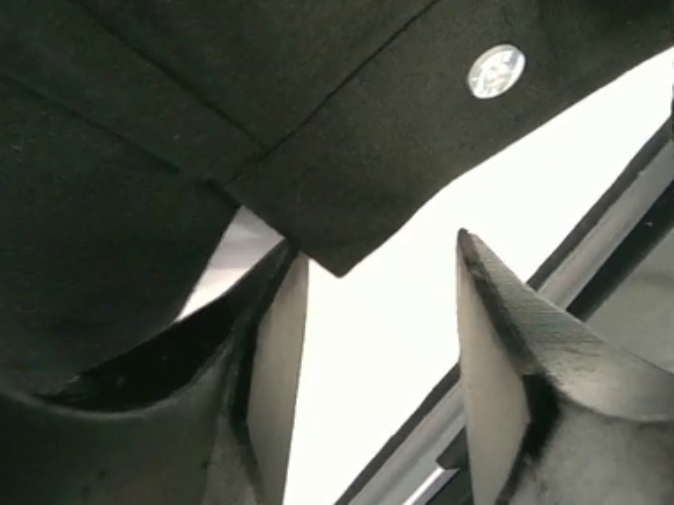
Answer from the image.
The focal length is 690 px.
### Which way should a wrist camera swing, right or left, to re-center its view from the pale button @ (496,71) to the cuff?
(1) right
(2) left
(2) left

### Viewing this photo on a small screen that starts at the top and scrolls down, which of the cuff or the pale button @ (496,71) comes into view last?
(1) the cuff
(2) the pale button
(1) the cuff

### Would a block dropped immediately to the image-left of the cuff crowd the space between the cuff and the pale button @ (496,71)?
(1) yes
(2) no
(2) no

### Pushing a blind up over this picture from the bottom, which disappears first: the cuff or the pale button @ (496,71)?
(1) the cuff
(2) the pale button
(1) the cuff

